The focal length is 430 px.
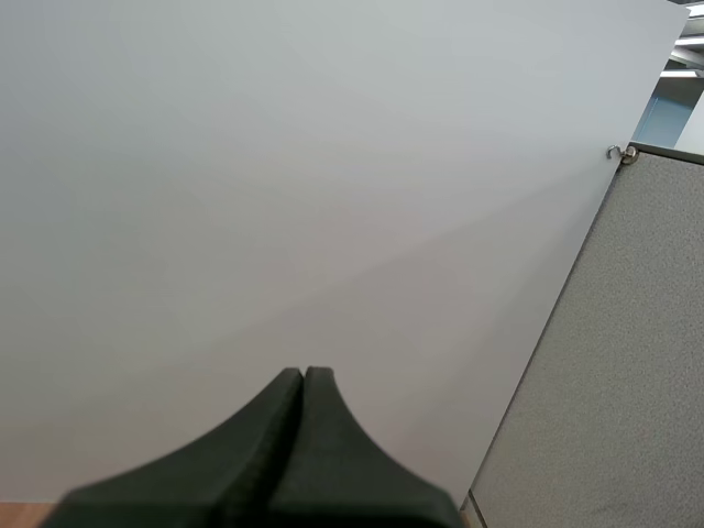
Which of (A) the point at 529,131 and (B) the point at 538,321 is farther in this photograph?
(B) the point at 538,321

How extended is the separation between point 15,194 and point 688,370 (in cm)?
68.7

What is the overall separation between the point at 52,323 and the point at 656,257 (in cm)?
67.8

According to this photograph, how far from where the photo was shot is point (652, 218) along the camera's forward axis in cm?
46.3

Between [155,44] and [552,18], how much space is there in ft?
1.27

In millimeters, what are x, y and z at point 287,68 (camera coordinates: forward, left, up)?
(412, 65, 194)

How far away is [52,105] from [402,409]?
553 mm

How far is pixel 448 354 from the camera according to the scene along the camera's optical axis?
591mm

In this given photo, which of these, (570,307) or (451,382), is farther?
(451,382)

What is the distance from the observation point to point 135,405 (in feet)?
1.81

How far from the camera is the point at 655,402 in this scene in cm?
44.0

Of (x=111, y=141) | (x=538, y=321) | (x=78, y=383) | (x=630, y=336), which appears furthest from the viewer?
(x=538, y=321)

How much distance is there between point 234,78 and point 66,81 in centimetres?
15.1

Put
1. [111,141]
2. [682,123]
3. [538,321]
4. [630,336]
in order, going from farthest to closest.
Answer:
[682,123]
[538,321]
[630,336]
[111,141]

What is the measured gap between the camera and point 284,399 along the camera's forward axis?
0.09 meters

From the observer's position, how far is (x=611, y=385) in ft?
1.61

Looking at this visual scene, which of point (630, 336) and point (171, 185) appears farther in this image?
point (630, 336)

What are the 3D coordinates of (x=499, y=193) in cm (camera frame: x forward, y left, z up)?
(49.9, -17.0, 8.8)

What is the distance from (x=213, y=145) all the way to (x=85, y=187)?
0.453 feet

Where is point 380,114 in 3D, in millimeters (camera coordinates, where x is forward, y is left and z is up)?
(443, -26, 160)

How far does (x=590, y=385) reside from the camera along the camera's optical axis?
51.7cm

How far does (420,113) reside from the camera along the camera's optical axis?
44.9 cm

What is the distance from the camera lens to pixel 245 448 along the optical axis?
68 mm
